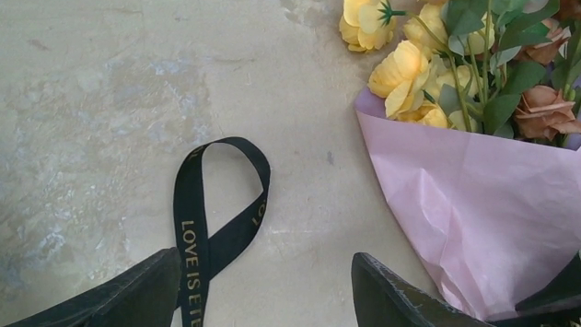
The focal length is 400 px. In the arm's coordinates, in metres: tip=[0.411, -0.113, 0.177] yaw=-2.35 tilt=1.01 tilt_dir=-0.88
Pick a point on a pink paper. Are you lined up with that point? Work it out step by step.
Pink paper: at (498, 200)
Spot straight below the gripper: (238, 257)
Gap right in the image ≈ 0.173 m
Gap up in the image ≈ 0.041 m
Image right, in the arm's axes = (cos(yaw), sin(yaw)) = (cos(-2.35), sin(-2.35)) = (-0.703, -0.711)
Image up, in the arm's axes = (-sin(yaw), cos(yaw)) = (0.711, -0.703)
Move = gap right * image right + gap up * image up = 0.173 * (-0.703, -0.711) + 0.041 * (0.711, -0.703) = (-0.092, -0.152) m
New position = tip + move = (0.411, -0.113) + (-0.092, -0.152) = (0.319, -0.265) m
Distance to move = sqrt((-0.092)^2 + (-0.152)^2) = 0.178 m
Lined up (within 0.02 m)? 0.178 >= 0.02, so no
